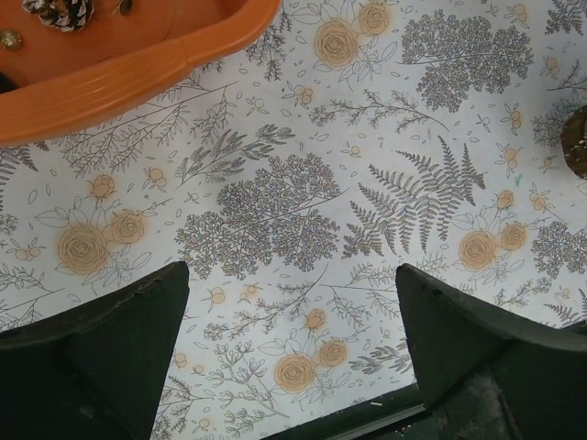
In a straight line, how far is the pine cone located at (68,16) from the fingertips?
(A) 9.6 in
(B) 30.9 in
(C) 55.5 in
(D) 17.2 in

A

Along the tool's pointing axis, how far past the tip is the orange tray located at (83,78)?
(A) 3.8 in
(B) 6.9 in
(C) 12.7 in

A

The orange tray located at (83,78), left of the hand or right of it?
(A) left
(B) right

A

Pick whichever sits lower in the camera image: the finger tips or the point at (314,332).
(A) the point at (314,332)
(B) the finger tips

A

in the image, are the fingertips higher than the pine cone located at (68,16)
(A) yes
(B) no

B

